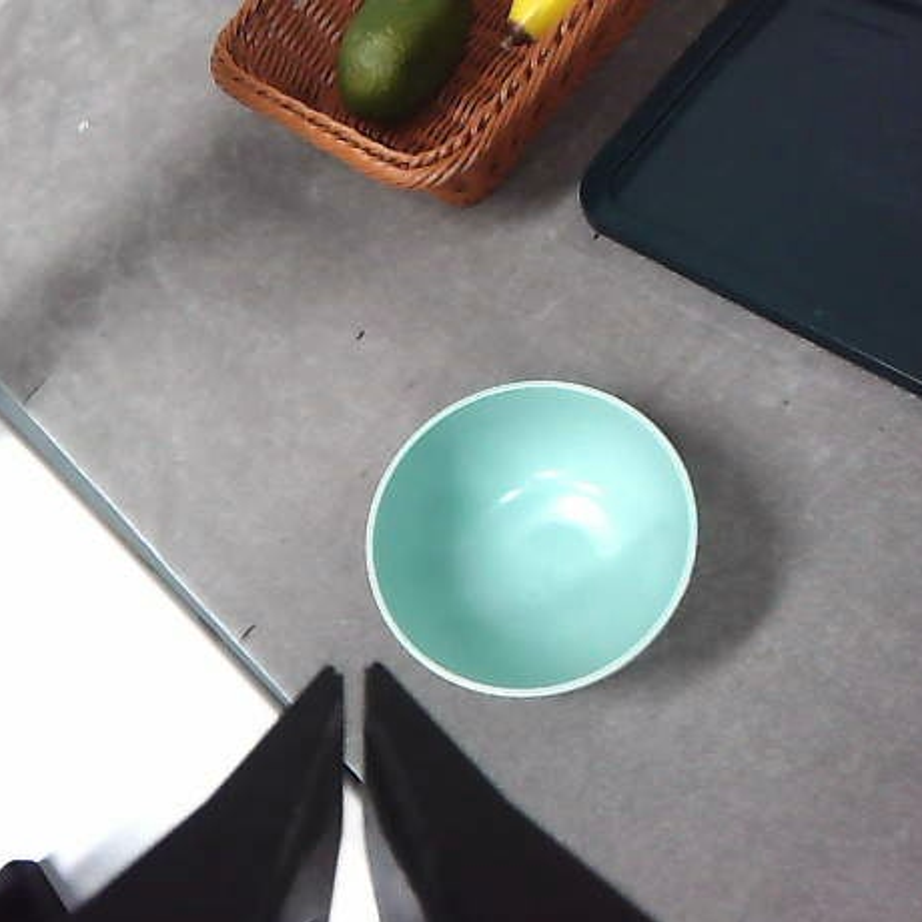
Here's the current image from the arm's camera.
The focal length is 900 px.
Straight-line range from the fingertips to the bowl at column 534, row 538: 265 millimeters.
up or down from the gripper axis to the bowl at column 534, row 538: Down.
